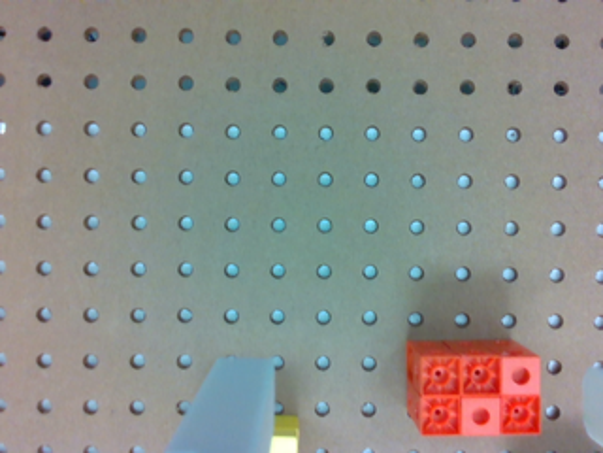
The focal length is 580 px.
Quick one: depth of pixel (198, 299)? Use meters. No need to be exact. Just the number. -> 0.32
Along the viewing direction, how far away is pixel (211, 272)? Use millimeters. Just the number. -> 317
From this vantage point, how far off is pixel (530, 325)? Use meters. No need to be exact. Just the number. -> 0.32
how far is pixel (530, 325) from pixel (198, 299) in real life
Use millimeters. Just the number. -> 182
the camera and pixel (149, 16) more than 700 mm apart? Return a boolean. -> false
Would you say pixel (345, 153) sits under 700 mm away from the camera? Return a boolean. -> true
